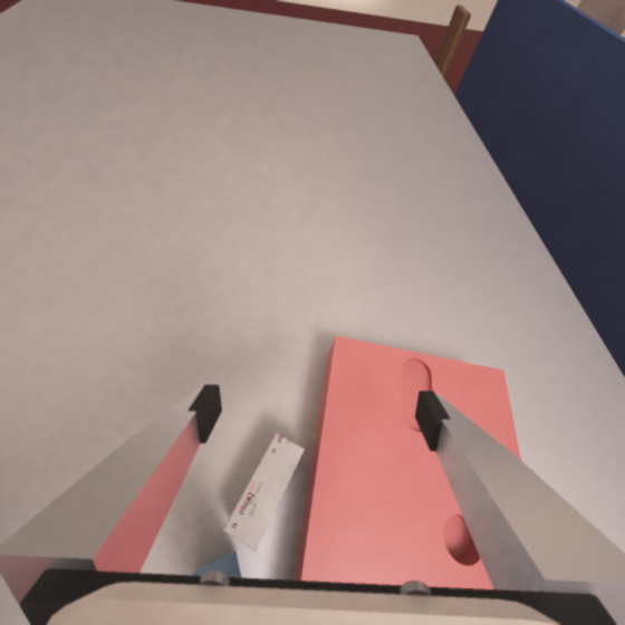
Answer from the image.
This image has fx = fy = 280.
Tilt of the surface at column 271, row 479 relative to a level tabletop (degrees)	0
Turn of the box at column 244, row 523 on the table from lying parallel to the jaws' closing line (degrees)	65
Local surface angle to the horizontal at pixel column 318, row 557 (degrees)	0
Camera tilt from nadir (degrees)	31
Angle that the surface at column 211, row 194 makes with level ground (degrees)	0
